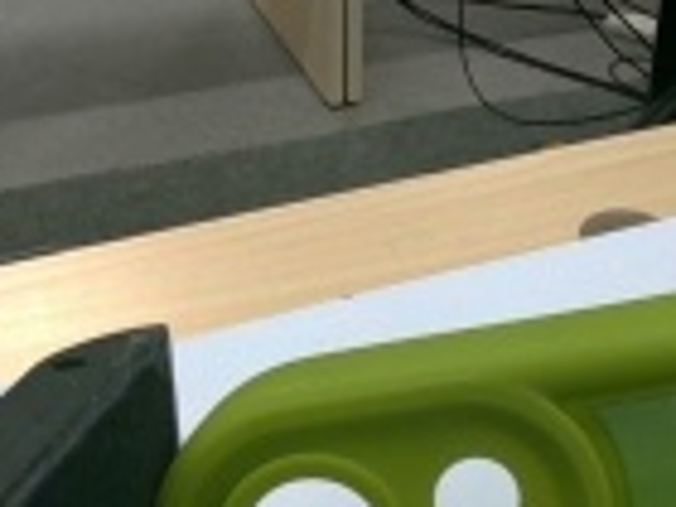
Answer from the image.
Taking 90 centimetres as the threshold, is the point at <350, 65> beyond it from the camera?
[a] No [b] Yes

[b]

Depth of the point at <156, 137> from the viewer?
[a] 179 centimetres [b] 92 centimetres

[a]

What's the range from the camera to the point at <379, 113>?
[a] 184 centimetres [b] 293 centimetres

[a]

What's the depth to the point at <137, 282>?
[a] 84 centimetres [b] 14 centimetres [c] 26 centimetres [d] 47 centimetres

[d]

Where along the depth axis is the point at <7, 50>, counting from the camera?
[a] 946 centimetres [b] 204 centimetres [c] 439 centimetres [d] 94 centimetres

[b]

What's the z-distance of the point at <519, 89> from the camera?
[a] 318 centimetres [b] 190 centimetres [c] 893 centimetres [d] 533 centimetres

[b]

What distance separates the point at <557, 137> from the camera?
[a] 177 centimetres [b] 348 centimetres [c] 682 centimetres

[a]

